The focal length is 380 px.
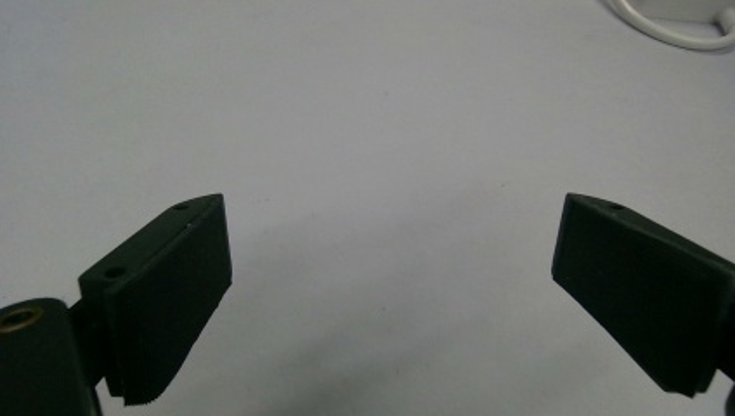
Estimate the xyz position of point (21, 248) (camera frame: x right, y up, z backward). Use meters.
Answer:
(-0.130, -0.015, -0.141)

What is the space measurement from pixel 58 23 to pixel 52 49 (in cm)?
2.5

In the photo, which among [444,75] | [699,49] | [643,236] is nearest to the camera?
[643,236]

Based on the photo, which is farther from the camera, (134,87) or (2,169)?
(134,87)

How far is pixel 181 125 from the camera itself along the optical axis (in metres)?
0.181

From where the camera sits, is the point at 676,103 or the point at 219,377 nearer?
the point at 219,377

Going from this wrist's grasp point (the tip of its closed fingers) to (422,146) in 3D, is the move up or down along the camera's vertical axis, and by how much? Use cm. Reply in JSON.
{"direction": "up", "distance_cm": 3.3}

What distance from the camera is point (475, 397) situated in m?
0.127

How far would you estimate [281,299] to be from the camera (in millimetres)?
139

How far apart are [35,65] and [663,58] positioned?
1.247 ft

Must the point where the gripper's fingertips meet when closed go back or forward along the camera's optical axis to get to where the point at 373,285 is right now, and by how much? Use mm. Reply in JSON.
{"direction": "forward", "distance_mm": 34}

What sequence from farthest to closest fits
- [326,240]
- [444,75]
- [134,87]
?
1. [444,75]
2. [134,87]
3. [326,240]

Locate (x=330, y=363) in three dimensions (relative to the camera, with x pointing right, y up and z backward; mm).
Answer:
(-13, -53, -128)

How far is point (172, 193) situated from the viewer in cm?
16.0

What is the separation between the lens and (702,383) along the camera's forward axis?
2.60 inches

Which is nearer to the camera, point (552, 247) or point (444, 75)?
point (552, 247)

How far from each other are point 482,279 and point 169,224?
0.382 ft

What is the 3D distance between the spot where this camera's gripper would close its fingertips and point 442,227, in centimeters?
5.6

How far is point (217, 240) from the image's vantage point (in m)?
0.089

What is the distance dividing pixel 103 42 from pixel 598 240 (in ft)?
0.843

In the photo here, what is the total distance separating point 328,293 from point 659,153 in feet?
0.635

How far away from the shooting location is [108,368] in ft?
0.206

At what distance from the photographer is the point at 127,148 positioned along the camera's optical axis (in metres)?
0.170

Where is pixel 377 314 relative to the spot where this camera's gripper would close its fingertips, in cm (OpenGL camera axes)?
(-0.6, -3.7, -2.8)

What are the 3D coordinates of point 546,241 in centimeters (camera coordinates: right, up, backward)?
(7.8, -1.5, -16.4)

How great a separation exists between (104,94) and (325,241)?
13.9 centimetres

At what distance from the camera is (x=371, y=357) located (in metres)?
0.131
